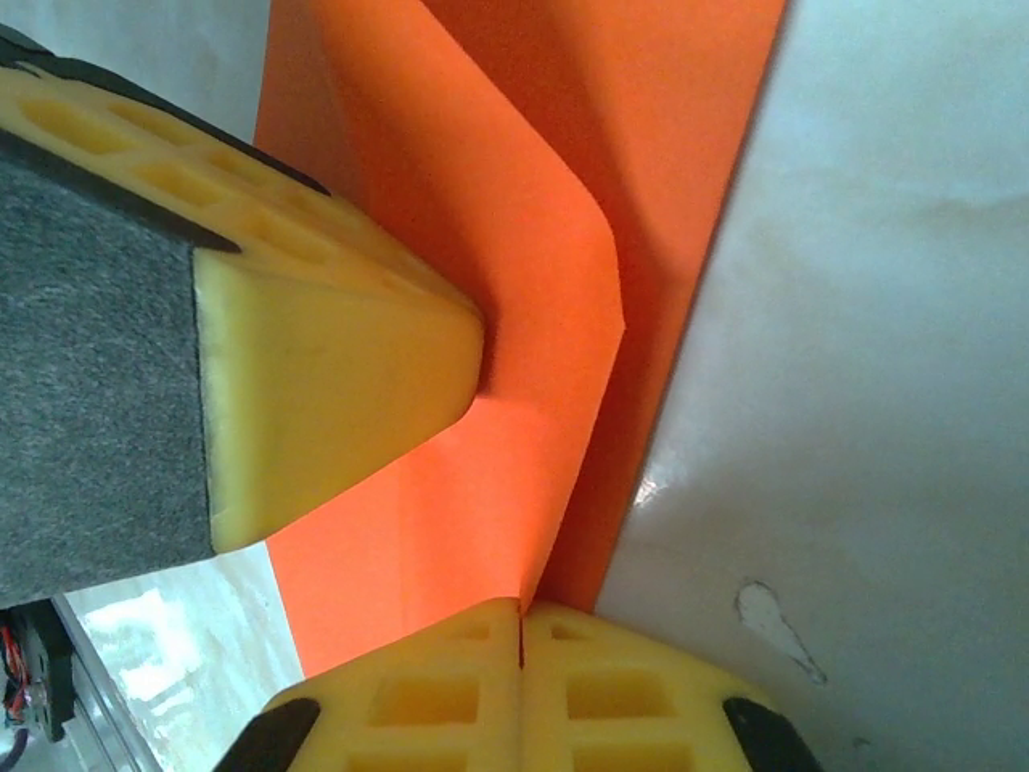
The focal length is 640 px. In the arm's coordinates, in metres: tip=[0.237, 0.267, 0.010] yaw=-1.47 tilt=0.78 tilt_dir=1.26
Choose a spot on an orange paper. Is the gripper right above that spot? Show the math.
Orange paper: pixel (473, 111)
Spot straight below the gripper: (527, 626)
Gap right in the picture ≈ -0.008 m
Gap up in the picture ≈ 0.073 m
Picture right, in the arm's axes = (cos(yaw), sin(yaw)) = (cos(-1.47), sin(-1.47)) = (0.101, -0.995)
Picture up, in the arm's axes = (-sin(yaw), cos(yaw)) = (0.995, 0.101)
Move = gap right × picture right + gap up × picture up = -0.008 × (0.101, -0.995) + 0.073 × (0.995, 0.101) = (0.072, 0.015) m
Target = tip + move = (0.237, 0.267) + (0.072, 0.015) = (0.309, 0.282) m
Distance to move = √(0.072² + 0.015²) = 0.074 m
Lined up (within 0.02 m)? 0.074 ≥ 0.02, so no
